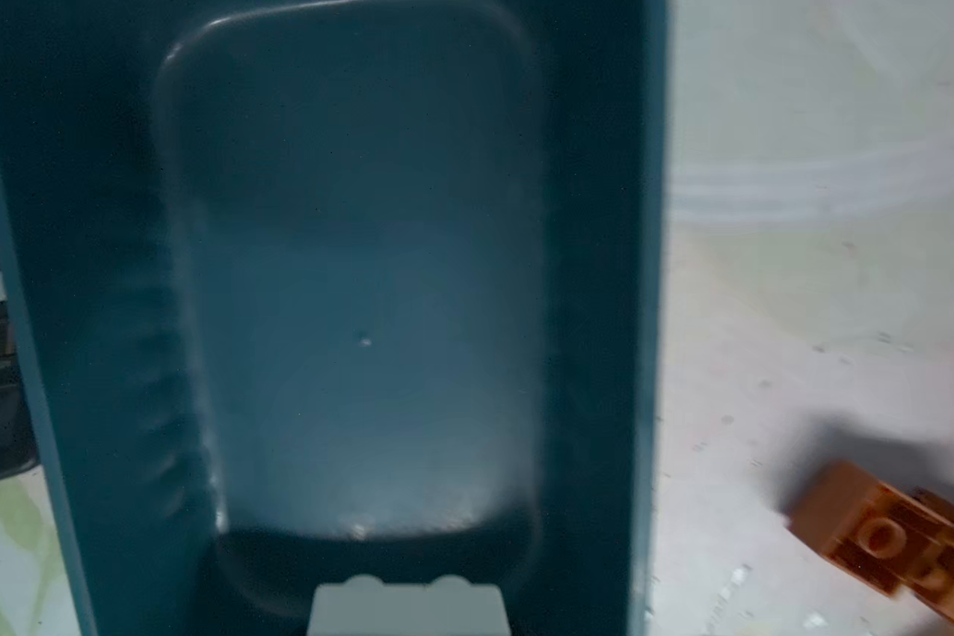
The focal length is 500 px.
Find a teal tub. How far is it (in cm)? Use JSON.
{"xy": [69, 265], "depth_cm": 14.5}
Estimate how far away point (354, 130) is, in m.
0.176
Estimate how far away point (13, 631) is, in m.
0.229
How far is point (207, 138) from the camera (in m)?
0.179
